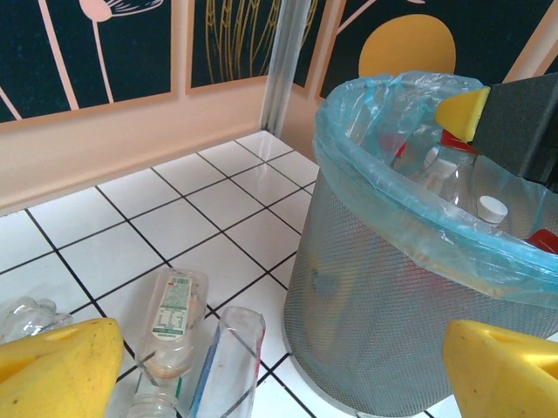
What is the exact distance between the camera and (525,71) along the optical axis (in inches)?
19.76

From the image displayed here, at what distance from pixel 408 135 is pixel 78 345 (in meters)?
0.345

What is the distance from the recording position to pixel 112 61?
50.4 centimetres

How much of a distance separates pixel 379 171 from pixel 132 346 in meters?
0.329

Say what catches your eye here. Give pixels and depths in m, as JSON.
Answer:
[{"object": "white cap", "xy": [493, 207], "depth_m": 0.327}]

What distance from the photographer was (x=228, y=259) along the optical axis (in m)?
0.497

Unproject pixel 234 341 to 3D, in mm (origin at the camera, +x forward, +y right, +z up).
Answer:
(388, -49, -148)

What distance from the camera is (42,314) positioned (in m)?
0.381

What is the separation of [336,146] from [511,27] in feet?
1.510

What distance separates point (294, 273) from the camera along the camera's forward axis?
0.391 metres

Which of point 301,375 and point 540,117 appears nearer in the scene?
point 540,117

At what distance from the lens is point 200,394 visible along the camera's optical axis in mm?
338

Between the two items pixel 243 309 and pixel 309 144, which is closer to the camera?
pixel 243 309

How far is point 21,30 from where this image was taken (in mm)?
408

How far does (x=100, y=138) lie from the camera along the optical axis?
1.835ft

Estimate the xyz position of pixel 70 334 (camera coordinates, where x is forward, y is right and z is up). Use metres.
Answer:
(0.080, -0.049, -0.029)

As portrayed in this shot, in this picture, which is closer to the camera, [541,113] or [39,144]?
[541,113]

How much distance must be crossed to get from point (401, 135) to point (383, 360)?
0.216 meters
